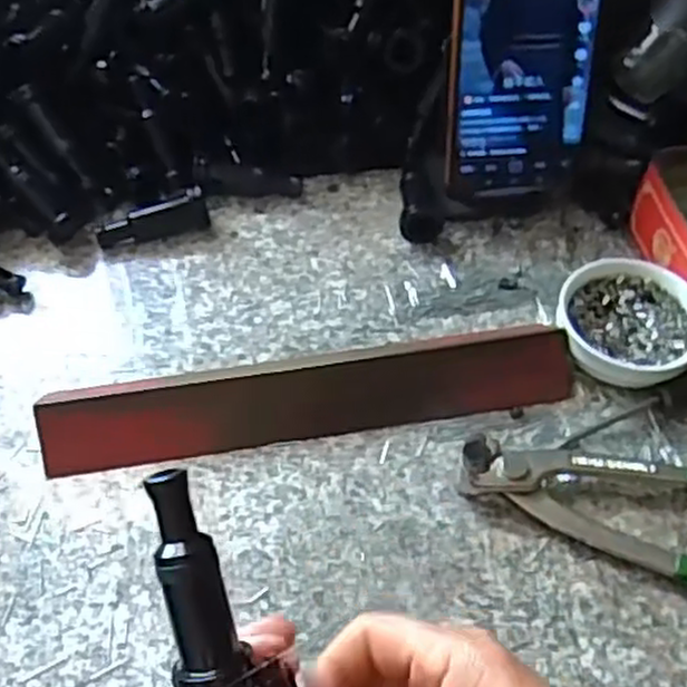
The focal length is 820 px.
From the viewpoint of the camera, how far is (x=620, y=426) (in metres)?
0.415

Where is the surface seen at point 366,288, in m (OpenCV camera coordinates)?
(0.012, -0.031, 0.471)

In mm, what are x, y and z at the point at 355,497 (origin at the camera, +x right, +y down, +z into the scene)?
(5, 73, 385)

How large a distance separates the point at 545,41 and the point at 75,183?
276 millimetres

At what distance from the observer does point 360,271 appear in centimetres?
48.0

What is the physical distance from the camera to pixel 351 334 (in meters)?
0.451

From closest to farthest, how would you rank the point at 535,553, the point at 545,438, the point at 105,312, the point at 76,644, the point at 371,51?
the point at 76,644 → the point at 535,553 → the point at 545,438 → the point at 105,312 → the point at 371,51

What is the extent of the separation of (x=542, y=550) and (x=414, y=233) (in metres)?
0.202

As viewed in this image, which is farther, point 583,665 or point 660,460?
point 660,460

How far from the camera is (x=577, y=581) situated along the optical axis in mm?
362

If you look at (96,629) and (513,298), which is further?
(513,298)

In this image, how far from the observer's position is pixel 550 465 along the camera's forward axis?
38.4 cm

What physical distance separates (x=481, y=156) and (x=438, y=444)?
6.87 inches

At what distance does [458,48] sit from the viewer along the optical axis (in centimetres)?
45.1

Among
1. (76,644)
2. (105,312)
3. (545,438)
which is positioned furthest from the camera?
(105,312)

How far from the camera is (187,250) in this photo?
0.488 metres

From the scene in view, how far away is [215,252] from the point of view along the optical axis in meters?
0.487

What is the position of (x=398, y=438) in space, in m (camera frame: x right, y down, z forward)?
(0.027, 0.047, 0.407)

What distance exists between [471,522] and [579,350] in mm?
107

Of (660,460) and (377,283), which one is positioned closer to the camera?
(660,460)

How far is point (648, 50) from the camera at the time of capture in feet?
1.674

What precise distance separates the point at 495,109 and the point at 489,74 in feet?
0.066

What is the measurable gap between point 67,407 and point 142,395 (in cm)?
3.6
